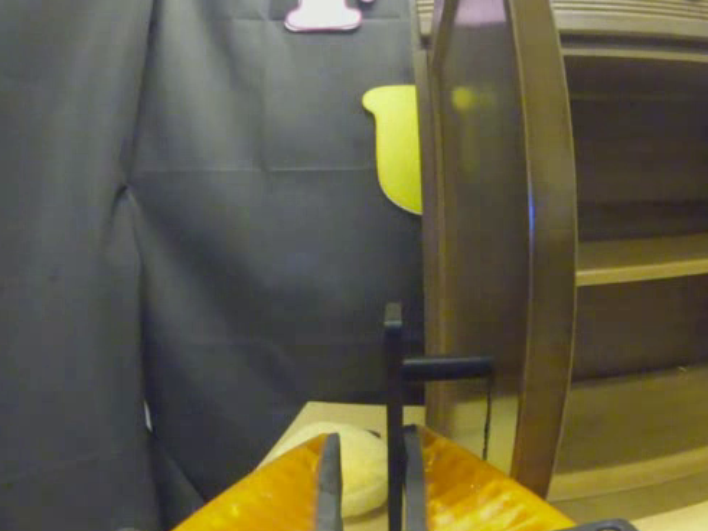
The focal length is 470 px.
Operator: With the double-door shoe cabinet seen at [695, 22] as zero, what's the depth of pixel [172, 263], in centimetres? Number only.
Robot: 64.5
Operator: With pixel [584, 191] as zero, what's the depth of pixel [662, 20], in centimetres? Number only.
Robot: -26.9
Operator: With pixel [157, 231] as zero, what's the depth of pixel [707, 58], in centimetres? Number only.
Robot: -61.5
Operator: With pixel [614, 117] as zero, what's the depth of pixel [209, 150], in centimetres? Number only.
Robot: 36.9
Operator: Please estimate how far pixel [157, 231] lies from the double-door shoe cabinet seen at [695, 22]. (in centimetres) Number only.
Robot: 101.1
